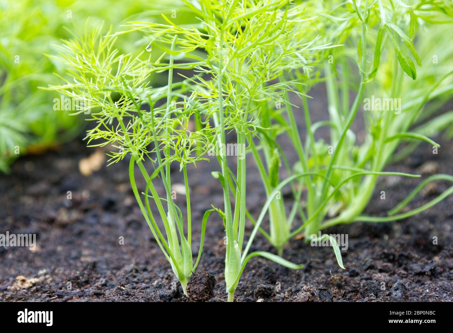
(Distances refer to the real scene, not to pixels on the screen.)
Please determine how far apart pixel (41, 243) and pixel (202, 108) are. Tell me briefly. 9.3 inches
Would you say the green leaf located at (269, 257) lies more than 30 inches from where the camera is? No
How far away from the viewer does the dill plant located at (140, 132) sit? Answer in a sentence. I'd estimate 16.2 inches.
how much deeper in the frame is pixel (41, 243) than pixel (202, 108)
Tell me briefly. Estimated 6.0 inches.
